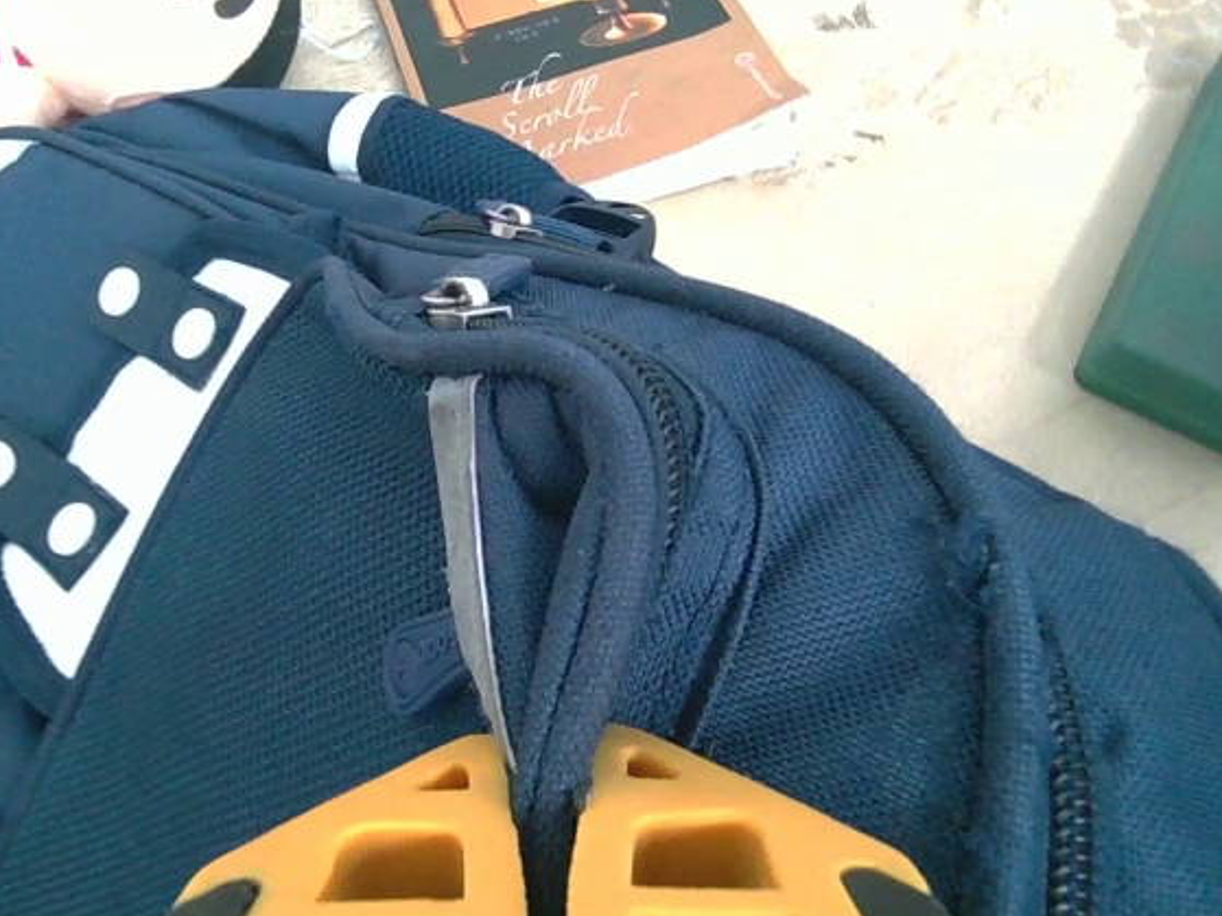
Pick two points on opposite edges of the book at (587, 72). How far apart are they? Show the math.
Physical span ≈ 16.2 cm
Edge pixels: (403, 72), (788, 72)
Span in the image = 788 - 403 = 385 px
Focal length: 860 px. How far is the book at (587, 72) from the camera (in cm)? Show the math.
Depth = focal length · physical span / span in the image = 860 · 16.2 / 385 = 36.2 cm
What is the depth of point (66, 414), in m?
0.21
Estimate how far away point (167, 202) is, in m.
0.23
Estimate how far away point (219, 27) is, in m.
0.32
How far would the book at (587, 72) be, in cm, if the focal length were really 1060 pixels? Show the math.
Depth = focal length · physical span / span in the image = 1060 · 16.2 / 385 = 44.6 cm
